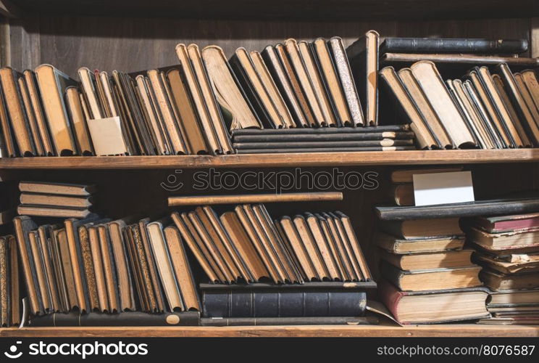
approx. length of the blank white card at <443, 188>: 116mm
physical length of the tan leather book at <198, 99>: 214mm
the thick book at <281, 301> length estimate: 312mm
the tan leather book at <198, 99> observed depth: 1102mm
